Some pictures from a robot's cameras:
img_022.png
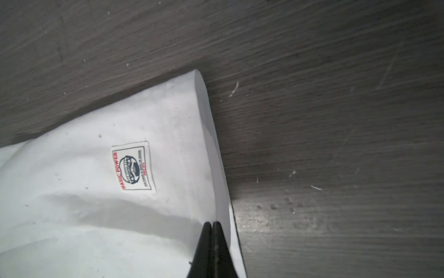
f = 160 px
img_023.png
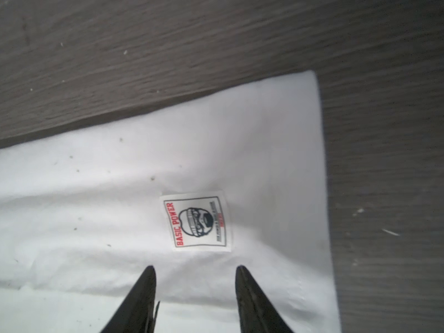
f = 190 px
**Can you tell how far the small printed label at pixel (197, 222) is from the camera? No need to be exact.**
I'd say 12 centimeters.

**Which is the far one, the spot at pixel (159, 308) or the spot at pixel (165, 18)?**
The spot at pixel (159, 308) is farther.

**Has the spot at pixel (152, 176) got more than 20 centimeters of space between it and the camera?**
Nope

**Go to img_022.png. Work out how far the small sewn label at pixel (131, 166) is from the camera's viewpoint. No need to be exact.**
Roughly 13 centimeters from the viewpoint.

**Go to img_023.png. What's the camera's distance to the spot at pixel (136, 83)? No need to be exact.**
Estimated at 11 centimeters.

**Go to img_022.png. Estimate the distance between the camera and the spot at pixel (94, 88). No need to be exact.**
About 15 centimeters.

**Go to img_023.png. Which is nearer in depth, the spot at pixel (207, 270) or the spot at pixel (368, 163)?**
The spot at pixel (368, 163), I think.

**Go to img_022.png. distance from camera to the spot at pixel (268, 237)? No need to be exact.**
Around 13 centimeters.

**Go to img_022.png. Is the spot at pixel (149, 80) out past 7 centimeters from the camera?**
Yep

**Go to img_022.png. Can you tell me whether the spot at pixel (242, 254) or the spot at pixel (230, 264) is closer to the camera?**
The spot at pixel (230, 264) is in front.

